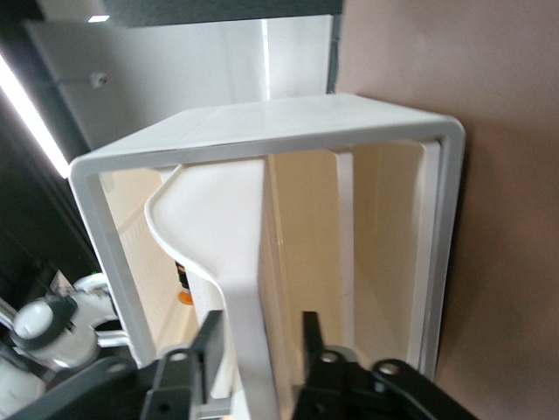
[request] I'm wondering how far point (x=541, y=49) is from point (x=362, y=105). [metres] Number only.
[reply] 0.192
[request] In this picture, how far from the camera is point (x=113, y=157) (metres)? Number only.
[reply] 0.246
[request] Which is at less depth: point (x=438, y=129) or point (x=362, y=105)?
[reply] point (x=438, y=129)
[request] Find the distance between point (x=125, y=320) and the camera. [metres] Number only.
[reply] 0.299
